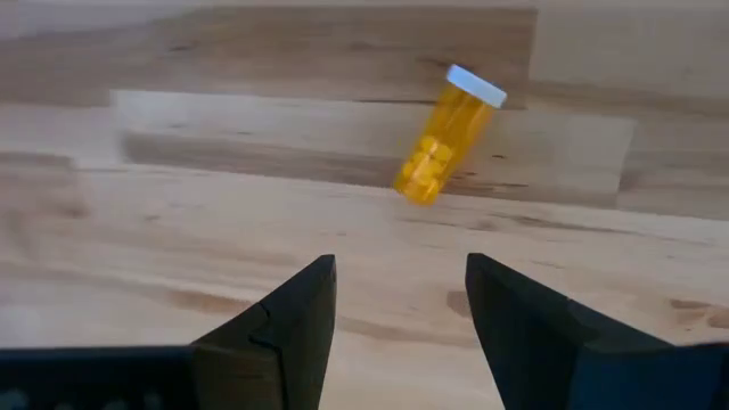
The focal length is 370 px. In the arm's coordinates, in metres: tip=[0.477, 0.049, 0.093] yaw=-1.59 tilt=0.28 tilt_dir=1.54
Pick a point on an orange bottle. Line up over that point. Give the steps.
Orange bottle: at (448, 134)
Going straight down, the gripper lands at: (438, 187)
Gap right in the picture ≈ 0.003 m
Gap up in the picture ≈ 0.025 m
Picture right, in the arm's axes = (cos(yaw), sin(yaw)) = (cos(-1.59), sin(-1.59)) = (-0.019, -1.000)
Picture up, in the arm's axes = (-sin(yaw), cos(yaw)) = (1.000, -0.019)
Move = gap right × picture right + gap up × picture up = 0.003 × (-0.019, -1.000) + 0.025 × (1.000, -0.019) = (0.025, -0.003) m
New position = tip + move = (0.477, 0.049) + (0.025, -0.003) = (0.502, 0.046) m
Length of the move = √(0.025² + (-0.003)²) = 0.025 m
Lined up before moving (within 0.02 m)? 0.025 ≥ 0.02, so no
